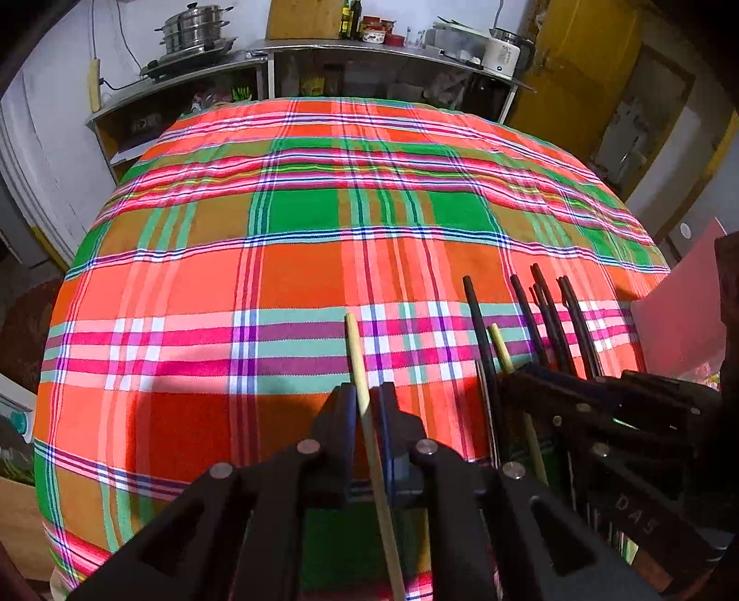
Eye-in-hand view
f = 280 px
How far back from the lens is the wooden chopstick at pixel (358, 356)?
[1] 128 mm
[2] 223 mm
[1]
What's the camera's distance to the plaid cloth at pixel (287, 259)?
[1] 299 mm
[2] 151 mm
[2]
From the camera, how far is the spot at (198, 101)?
[1] 430 mm
[2] 670 mm
[2]
Not the pixel distance, the real one: how far is the plaid cloth at pixel (287, 259) from the wooden chopstick at pixel (358, 356)?
[1] 44 mm
[2] 68 mm
[2]
What's the depth of the spot at (341, 227) in this frame?
[1] 58 mm
[2] 280 mm
[3] 166 mm
[4] 98 mm
[3]
Estimate the distance that separates the spot at (204, 342) and the spot at (341, 227).
[1] 102 mm
[2] 164 mm
[1]
So how far away from us is the spot at (204, 342) in this picture?
[1] 61 mm
[2] 124 mm
[2]
Straight-line distance, the spot at (548, 223) to the spot at (527, 429)?
[1] 93 mm
[2] 187 mm
[2]
